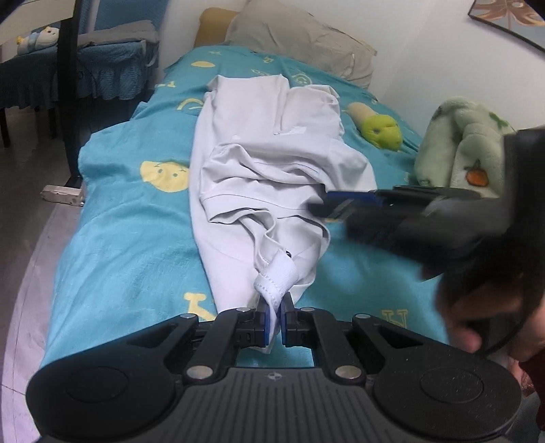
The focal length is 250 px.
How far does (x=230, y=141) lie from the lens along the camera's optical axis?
0.317 metres

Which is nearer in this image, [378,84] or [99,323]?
[99,323]

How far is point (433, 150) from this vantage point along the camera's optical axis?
45.8cm

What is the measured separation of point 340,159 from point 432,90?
118.7 cm

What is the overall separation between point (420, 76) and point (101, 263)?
1.547 metres

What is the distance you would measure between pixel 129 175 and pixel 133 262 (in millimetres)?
129

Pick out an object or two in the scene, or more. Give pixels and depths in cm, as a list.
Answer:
- white ribbed cuff (278,273): 13.8 cm
- green plush toy (380,131): 58.8 cm
- folded blanket (467,143): 37.0 cm
- bed (129,239): 21.7 cm
- pale garment (273,177): 29.5 cm

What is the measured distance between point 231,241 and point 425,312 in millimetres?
265

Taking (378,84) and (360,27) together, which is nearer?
(360,27)

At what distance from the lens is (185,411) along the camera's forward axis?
0.043 meters

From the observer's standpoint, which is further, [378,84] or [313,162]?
[378,84]

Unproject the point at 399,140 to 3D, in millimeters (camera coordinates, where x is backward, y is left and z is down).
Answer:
(-601, -339, -265)

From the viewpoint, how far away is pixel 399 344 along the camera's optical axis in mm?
76

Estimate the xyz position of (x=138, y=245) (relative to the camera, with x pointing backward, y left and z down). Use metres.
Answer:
(-0.214, 0.129, 0.008)

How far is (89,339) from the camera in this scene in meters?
0.149

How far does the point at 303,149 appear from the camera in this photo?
28.8 cm

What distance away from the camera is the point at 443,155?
1.434 feet

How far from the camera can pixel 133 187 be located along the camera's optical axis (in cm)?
25.3
